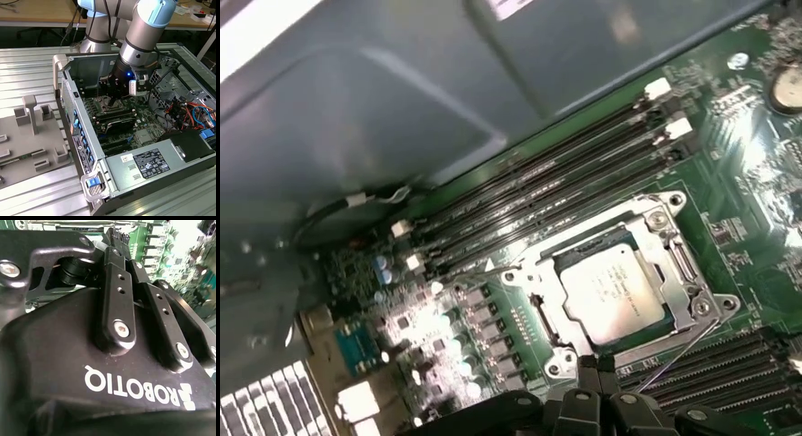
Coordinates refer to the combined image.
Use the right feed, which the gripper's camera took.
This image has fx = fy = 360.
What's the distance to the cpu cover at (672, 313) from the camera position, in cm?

17.0 cm from the camera.

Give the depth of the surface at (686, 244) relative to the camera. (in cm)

Approximately 17.1 cm.

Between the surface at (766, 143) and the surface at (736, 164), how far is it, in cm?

That's roughly 1.5 cm.

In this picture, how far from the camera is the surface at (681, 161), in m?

Estimated at 0.173 m.

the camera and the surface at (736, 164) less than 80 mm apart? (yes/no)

no

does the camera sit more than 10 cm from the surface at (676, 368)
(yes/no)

yes

